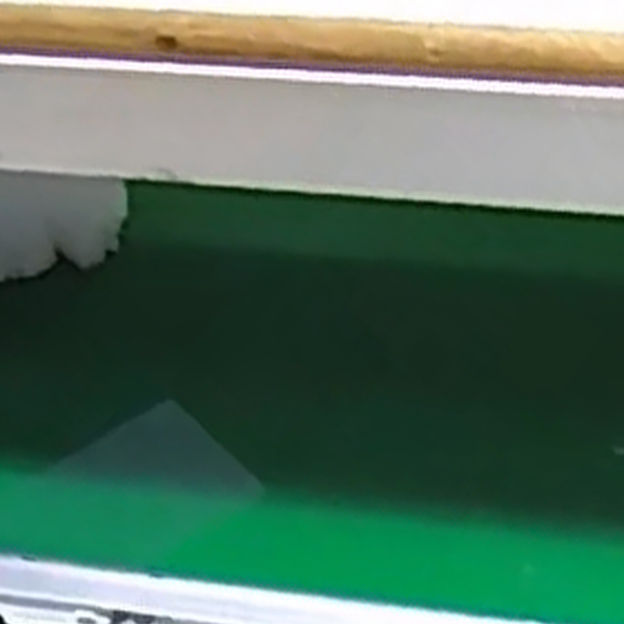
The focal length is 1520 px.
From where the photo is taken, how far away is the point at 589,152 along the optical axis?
16.02 inches

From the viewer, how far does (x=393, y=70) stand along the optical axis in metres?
0.395

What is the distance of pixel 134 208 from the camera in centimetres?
69.0

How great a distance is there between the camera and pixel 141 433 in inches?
23.95

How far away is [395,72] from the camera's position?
395 millimetres

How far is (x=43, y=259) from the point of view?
693mm

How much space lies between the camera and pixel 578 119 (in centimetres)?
39.8

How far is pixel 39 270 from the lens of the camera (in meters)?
0.697

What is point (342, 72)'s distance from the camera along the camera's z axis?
39.9 cm
